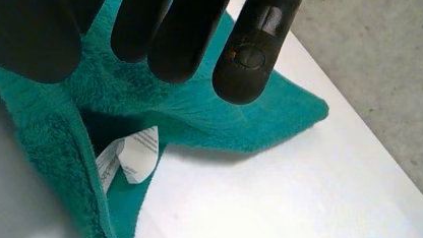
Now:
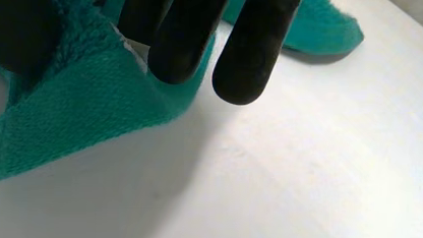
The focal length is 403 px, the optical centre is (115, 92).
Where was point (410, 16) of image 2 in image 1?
[339, 91]
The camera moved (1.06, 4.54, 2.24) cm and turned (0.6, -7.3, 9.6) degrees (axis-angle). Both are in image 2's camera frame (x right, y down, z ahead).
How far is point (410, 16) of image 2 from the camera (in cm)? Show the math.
In image 1: (339, 91)
Lens distortion: too large to triangulate
Depth by eye: about 55.3 cm
